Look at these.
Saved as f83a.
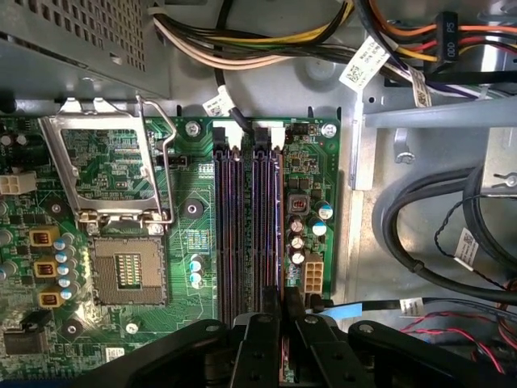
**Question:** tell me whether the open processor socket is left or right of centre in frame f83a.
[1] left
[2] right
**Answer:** [1] left

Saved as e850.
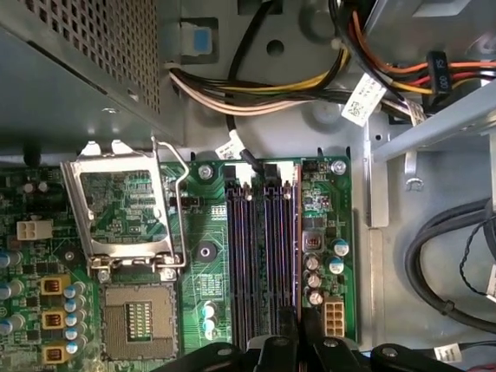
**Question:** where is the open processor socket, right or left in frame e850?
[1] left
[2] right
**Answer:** [1] left

